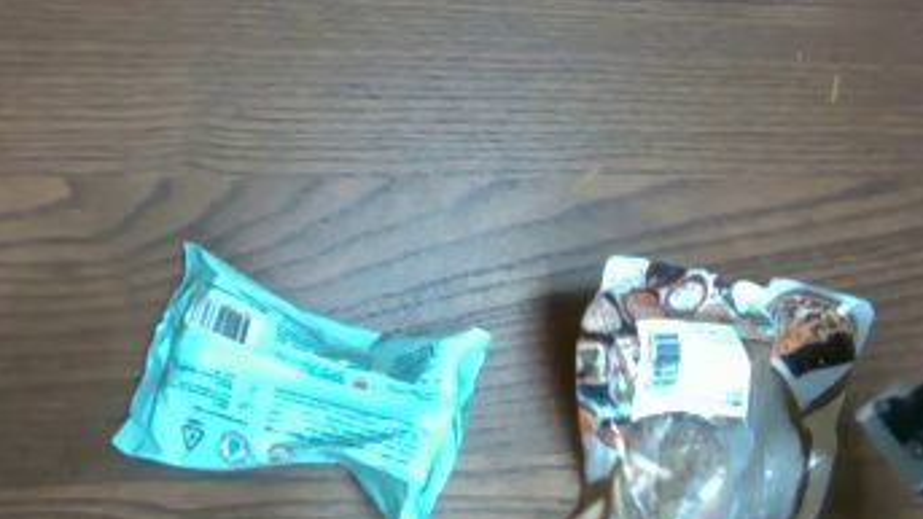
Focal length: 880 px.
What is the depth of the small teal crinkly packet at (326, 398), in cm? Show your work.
True size ≈ 12.6 cm
Edges: (151, 345), (460, 439)
Size in the image = √((460 - 151)² + (439 - 345)²) = 323 px
Distance from the camera = focal length × true size / size in the image = 880 × 12.6 / 323 = 34.3 cm
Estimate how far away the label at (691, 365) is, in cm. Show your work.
True size ≈ 3.7 cm
Edges: (691, 321), (691, 412)
Size in the image = 412 - 321 = 91 px
Distance from the camera = focal length × true size / size in the image = 880 × 3.7 / 91 = 35.8 cm
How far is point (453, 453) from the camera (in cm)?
33.4
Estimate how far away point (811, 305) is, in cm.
37.0
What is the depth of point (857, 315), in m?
0.375
